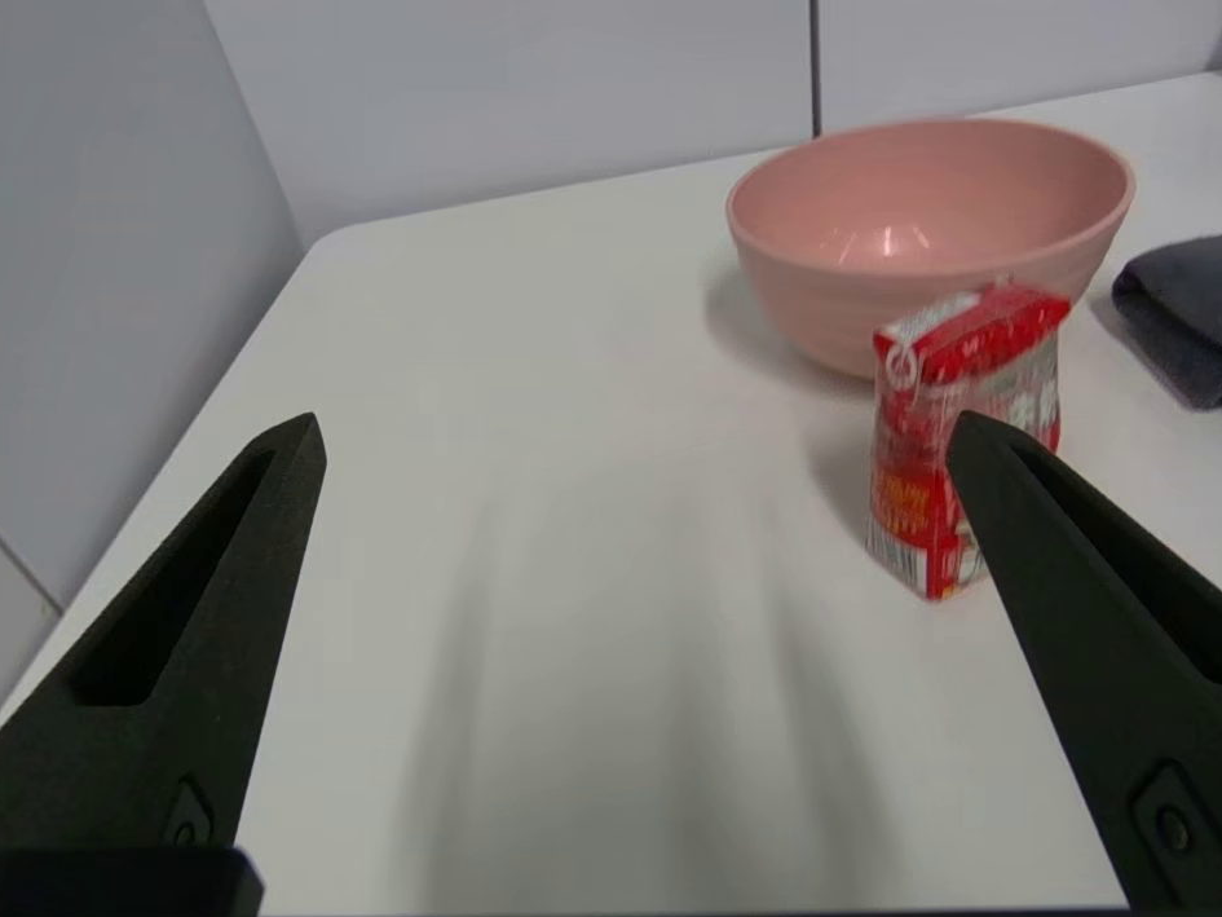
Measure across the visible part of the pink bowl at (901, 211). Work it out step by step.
Actual size ~ 14.6 cm
Opposite edges: (757, 291), (1116, 154)
Size in pixels = sqrt((1116 - 757)**2 + (291 - 154)**2) = 384 px
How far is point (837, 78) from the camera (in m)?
0.563
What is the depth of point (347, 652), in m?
0.298
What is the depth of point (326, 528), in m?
0.358
